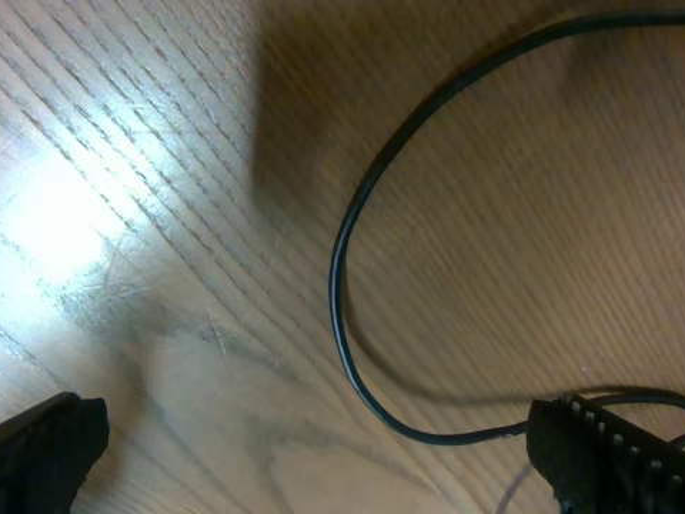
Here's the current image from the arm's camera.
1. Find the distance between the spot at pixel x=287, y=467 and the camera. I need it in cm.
22.8 centimetres
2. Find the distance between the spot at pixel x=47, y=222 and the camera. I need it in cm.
16.0 centimetres
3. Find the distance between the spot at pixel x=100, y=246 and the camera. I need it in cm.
16.6 centimetres
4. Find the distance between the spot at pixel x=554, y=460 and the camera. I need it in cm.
9.6 centimetres
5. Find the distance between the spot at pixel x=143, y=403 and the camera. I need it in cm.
20.1 centimetres
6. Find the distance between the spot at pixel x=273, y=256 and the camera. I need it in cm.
17.6 centimetres
